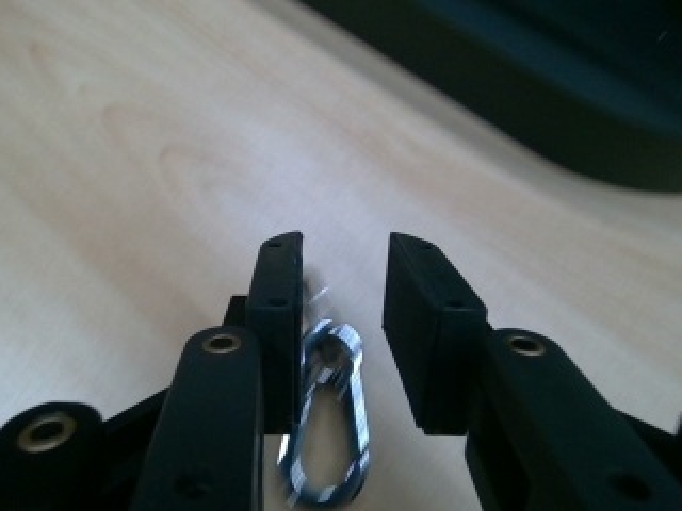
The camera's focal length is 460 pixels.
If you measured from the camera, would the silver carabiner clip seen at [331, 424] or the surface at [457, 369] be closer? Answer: surface at [457, 369]
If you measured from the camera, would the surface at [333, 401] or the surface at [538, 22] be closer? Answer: surface at [333, 401]
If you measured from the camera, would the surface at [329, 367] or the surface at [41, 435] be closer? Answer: surface at [41, 435]
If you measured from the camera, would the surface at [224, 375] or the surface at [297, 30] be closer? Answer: surface at [224, 375]
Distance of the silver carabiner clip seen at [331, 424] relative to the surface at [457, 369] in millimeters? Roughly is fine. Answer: 60
